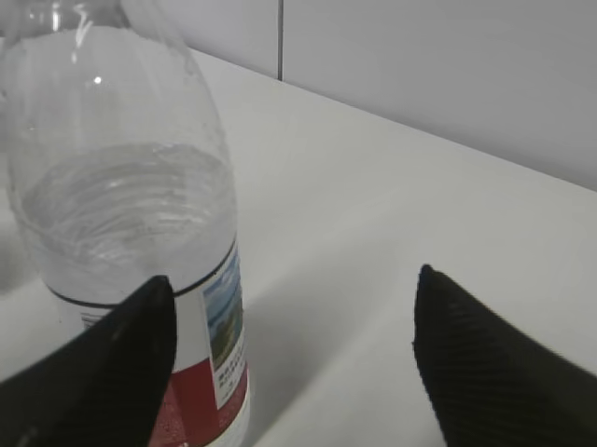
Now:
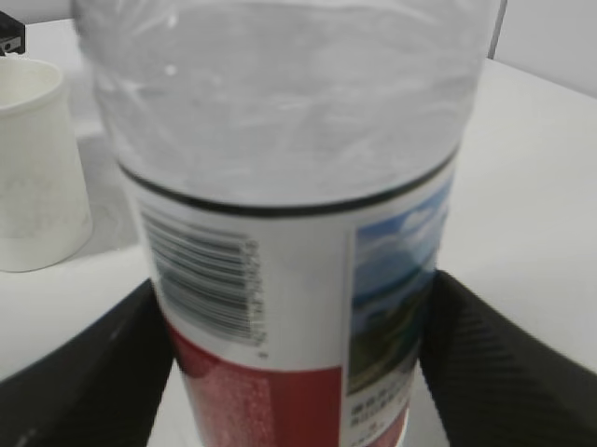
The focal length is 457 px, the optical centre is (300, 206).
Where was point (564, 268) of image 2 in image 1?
[336, 257]
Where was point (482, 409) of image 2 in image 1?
on the gripper
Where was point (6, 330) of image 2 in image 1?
out of view
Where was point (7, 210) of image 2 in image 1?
out of view
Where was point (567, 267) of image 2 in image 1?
[338, 256]
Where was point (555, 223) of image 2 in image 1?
[330, 227]
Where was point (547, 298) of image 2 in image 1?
[327, 279]
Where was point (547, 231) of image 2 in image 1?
[325, 233]
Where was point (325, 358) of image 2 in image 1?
[199, 353]
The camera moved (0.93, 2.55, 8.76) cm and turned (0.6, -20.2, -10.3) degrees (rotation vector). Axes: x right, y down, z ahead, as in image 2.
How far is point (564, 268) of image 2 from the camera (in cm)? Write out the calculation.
Same point in image 1: (336, 257)
Lens distortion: small
Corrected for the turn = (336, 257) rotated by (-0.6, 20.2, 10.3) degrees = (498, 288)
Shift in x = 498 - 564 = -66 px
Pixels from centre = 498 - 300 = 198 px
Depth = (focal length × move right - pixels from centre × move ahead) / shift = (457 × 0.93 - 198 × 8.76) / (-66) = (425.01 - 1734.48) / (-66) = -1309.47 / (-66) = 19.8 cm
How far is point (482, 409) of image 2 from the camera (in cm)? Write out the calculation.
Same point in image 1: it moves with the camera, so can't triangulate
Depth by eye ≈ 8.5 cm
